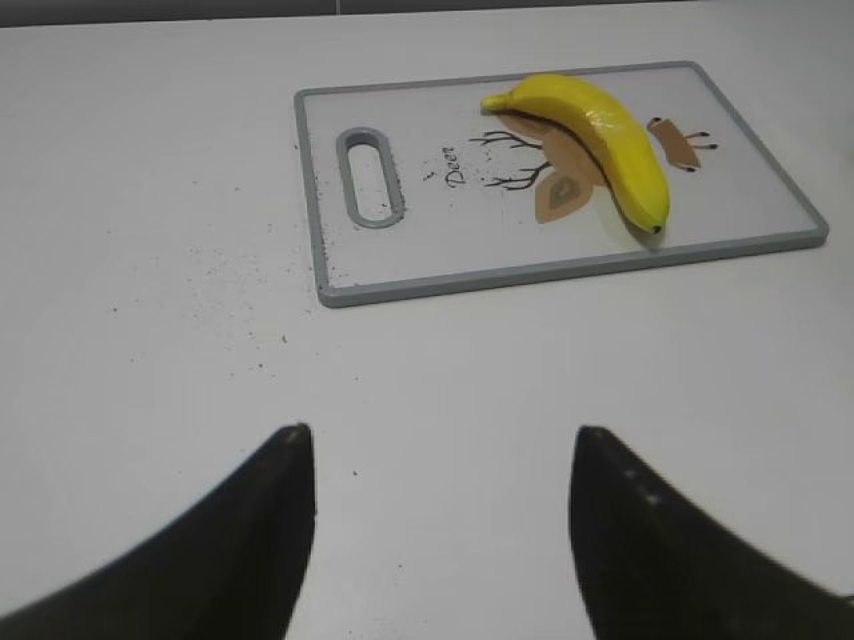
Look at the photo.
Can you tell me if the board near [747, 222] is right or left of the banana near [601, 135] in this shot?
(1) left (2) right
2
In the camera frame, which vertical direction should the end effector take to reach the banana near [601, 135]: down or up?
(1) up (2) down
1
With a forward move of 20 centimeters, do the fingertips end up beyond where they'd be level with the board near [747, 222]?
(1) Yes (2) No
2
